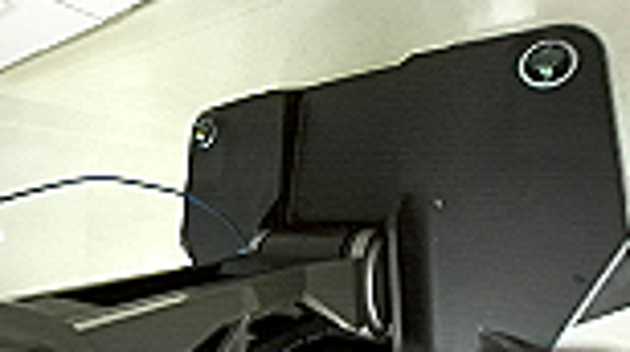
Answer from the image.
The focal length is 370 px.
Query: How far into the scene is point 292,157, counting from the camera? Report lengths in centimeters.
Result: 61 centimeters.
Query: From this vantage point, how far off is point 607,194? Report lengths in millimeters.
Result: 377 millimeters.
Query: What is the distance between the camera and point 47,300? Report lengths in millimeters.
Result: 242 millimeters.
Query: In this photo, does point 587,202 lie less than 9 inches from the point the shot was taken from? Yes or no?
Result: No.
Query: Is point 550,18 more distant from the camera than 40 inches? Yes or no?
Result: No.
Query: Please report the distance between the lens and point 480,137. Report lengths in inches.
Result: 17 inches.
